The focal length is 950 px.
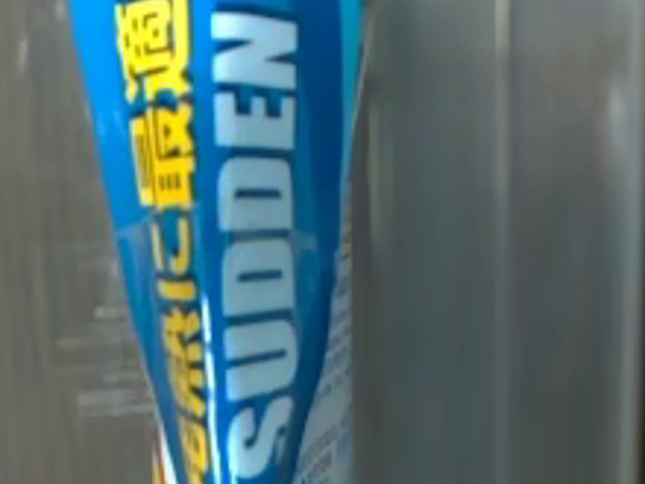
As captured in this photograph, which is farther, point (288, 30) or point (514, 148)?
point (514, 148)

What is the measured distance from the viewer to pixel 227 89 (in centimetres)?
7.6

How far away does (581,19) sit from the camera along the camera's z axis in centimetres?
24.2

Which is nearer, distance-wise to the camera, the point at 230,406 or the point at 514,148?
the point at 230,406

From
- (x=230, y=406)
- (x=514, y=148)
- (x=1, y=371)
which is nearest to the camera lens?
(x=230, y=406)

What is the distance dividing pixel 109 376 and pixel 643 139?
0.487 ft

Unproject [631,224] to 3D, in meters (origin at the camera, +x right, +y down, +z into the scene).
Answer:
(0.080, -0.005, 0.256)

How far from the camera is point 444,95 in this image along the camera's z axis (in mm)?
236

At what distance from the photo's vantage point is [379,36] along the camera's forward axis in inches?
9.02

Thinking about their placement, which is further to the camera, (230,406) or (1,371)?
(1,371)

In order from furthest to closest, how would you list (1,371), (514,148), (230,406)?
(514,148) → (1,371) → (230,406)

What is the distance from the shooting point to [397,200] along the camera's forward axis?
0.779ft

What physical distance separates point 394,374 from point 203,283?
175 millimetres

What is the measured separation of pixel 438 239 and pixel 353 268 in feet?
0.074

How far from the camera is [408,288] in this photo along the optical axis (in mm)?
242

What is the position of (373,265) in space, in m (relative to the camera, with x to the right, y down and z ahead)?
(0.012, 0.006, 0.239)

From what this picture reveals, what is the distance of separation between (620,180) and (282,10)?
0.191m

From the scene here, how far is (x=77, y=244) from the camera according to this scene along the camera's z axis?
0.219 metres

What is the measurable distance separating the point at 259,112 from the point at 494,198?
0.173 metres

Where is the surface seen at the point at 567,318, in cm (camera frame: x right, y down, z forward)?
(6.4, 2.0, 25.5)

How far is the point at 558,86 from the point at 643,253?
51mm

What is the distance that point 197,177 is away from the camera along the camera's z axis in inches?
2.99

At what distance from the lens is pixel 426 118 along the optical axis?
0.773 feet
